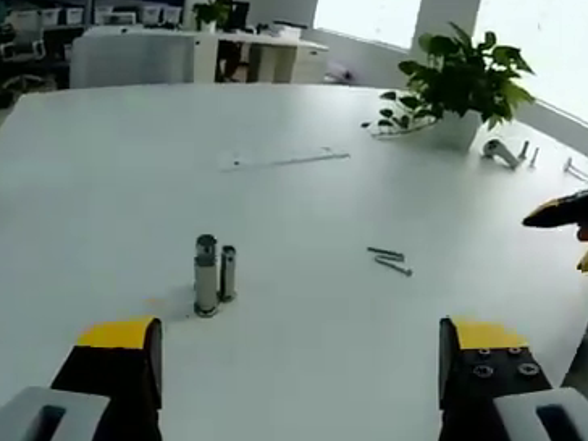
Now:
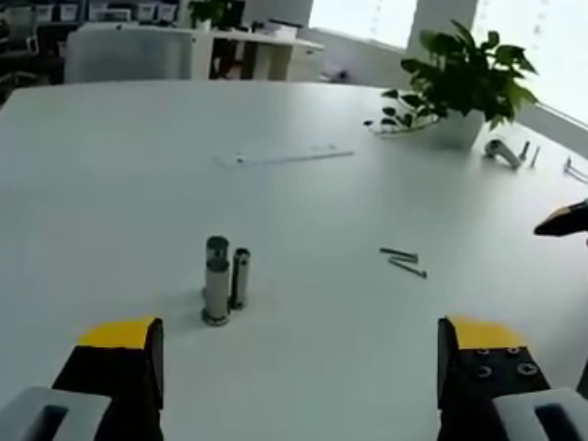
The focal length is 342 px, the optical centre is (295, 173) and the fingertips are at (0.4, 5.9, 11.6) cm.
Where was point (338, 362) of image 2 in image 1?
[328, 356]
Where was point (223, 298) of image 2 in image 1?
[212, 291]
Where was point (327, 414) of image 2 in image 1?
[320, 406]
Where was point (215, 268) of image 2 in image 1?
[203, 264]
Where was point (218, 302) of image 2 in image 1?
[208, 295]
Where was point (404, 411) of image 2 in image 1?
[395, 406]
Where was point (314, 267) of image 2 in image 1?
[302, 264]
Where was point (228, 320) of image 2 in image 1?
[218, 311]
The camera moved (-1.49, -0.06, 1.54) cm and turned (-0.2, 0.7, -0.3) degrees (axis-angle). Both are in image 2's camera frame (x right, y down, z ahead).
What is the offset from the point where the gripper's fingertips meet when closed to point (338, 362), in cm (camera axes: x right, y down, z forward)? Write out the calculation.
Same point in image 1: (328, 356)
Lens distortion: too large to triangulate
Estimated depth ≈ 25.8 cm
Right of the camera ≈ 3.7 cm
Down from the camera ≈ 16.2 cm
From the fingertips = (right, down, depth) − fingertips = (3.7, 16.2, 25.8) − (0.4, 5.9, 11.6) = (3.3, 10.3, 14.2) cm
Between the fingers? no
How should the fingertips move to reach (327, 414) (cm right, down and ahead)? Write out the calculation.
Same point in image 1: (320, 406)
Lens distortion: too large to triangulate
Estimated depth ≈ 21.1 cm
Right of the camera ≈ 2.4 cm
Down from the camera ≈ 18.3 cm
From the fingertips = (right, down, depth) − fingertips = (2.4, 18.3, 21.1) − (0.4, 5.9, 11.6) = (2.0, 12.4, 9.5) cm
Between the fingers? no
